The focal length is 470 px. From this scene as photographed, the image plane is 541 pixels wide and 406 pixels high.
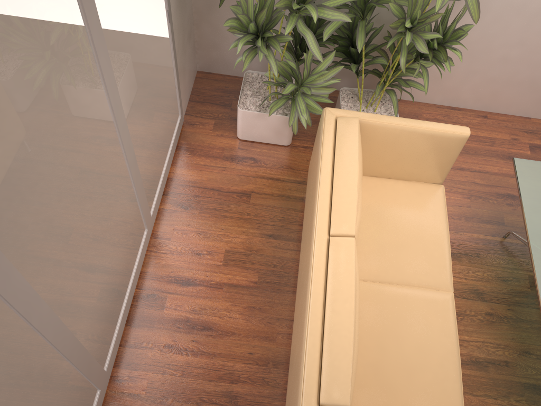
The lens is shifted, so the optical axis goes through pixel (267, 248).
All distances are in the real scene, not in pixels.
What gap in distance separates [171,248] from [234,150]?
945 mm

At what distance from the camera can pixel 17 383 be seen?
1.59m

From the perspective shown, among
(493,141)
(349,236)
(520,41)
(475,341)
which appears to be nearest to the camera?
(349,236)

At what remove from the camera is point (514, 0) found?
312cm

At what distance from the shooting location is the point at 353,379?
1916mm

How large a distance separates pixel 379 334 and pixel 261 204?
1.31m

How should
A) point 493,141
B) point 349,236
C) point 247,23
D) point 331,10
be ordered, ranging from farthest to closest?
point 493,141 > point 247,23 > point 331,10 > point 349,236

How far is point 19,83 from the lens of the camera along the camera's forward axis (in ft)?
4.46

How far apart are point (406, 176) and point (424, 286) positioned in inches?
29.9

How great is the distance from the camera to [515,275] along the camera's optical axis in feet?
10.4

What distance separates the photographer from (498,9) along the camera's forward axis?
3.19 m

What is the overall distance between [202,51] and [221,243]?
1.70 meters

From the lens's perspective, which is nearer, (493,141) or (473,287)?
(473,287)

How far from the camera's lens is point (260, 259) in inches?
122

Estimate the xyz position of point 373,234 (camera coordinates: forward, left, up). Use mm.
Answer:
(2754, -627, 79)

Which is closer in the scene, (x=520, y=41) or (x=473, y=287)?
(x=473, y=287)

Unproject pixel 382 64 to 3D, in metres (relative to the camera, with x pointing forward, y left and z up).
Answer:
(3.28, -0.82, 1.30)

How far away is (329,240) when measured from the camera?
228cm

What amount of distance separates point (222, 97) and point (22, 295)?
2.69 metres

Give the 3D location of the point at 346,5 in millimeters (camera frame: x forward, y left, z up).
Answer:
(2840, -483, 1478)

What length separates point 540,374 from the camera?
9.30ft

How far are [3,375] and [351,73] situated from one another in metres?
3.29

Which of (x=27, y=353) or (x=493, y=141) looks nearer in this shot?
(x=27, y=353)
